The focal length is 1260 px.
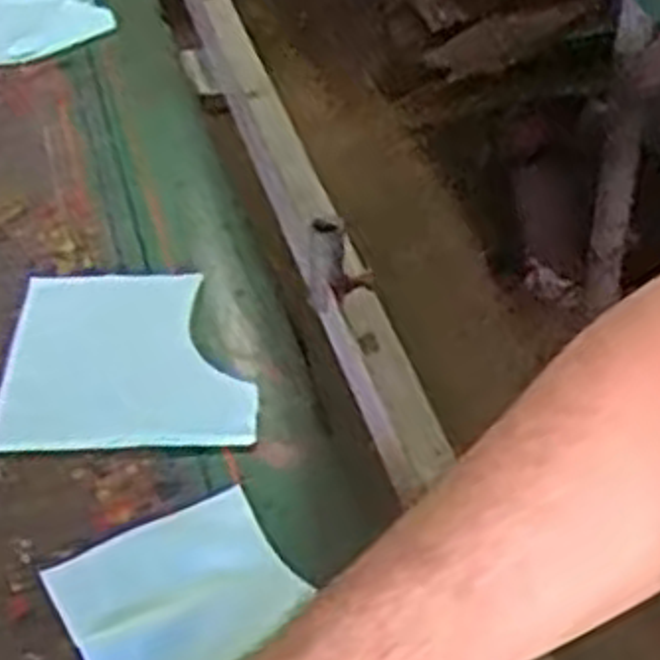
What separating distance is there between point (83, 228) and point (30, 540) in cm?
27.8

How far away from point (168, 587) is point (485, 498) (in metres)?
0.238

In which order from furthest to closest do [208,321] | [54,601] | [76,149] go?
1. [76,149]
2. [208,321]
3. [54,601]

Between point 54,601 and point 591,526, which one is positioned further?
point 54,601

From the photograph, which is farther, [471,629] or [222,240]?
[222,240]

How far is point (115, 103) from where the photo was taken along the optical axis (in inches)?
40.42

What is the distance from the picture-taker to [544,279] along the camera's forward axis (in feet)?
6.593

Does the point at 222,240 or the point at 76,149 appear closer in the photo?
the point at 222,240

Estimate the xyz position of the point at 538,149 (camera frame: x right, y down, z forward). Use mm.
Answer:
(343, -298, 2067)

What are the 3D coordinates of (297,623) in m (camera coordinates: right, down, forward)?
(-0.012, 0.106, 0.453)

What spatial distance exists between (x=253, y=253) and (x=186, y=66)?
0.855 feet

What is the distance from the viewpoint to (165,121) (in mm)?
1001

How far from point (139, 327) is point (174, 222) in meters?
0.181

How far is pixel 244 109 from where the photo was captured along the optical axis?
1034mm

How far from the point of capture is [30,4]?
42.05 inches

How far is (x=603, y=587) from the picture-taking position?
449 millimetres

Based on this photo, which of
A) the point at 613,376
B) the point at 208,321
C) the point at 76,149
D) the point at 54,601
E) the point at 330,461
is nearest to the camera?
the point at 613,376

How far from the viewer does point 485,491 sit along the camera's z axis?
0.441 m

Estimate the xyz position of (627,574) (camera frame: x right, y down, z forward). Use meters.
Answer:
(0.106, 0.087, 0.446)

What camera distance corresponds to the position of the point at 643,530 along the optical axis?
0.435m

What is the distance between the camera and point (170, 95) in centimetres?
102.5

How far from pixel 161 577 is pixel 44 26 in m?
0.598

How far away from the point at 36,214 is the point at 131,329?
0.178 m
